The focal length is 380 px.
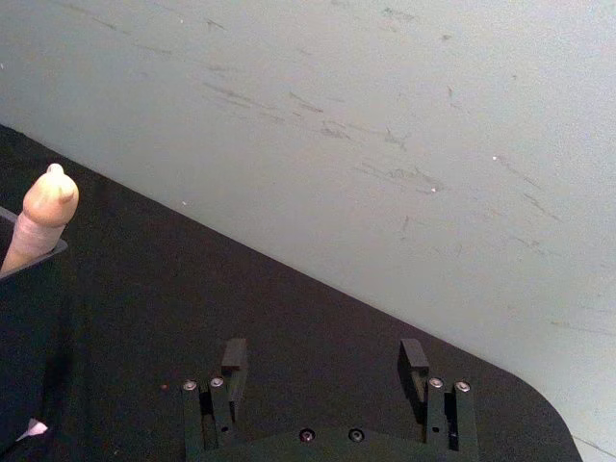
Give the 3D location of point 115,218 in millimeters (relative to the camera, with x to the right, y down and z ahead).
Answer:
(-205, -14, 405)

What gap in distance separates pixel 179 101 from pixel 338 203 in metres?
0.214

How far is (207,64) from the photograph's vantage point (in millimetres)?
404

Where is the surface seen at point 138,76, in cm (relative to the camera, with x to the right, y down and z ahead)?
(-19.3, -17.8, 43.2)

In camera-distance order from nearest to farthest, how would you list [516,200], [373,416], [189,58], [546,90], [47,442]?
[47,442], [373,416], [546,90], [516,200], [189,58]

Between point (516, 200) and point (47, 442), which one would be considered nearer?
point (47, 442)

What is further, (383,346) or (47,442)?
(383,346)

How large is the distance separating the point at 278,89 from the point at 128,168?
0.744 feet

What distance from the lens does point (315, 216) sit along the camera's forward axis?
43.1 centimetres

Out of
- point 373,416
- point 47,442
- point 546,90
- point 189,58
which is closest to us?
point 47,442

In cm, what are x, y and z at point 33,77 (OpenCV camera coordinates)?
(-34.3, -19.4, 47.2)

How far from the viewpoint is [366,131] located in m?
0.383

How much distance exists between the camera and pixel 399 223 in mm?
406

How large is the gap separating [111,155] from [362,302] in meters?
0.363

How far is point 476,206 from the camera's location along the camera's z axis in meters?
0.377

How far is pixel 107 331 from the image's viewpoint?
0.933 feet

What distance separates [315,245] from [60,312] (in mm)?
258

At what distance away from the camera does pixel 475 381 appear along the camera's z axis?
0.382 meters

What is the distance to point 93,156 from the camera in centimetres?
48.9

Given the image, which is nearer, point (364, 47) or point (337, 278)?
point (364, 47)

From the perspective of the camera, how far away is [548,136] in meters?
0.338

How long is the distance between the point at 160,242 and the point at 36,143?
0.814 feet

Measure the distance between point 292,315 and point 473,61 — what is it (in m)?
0.287
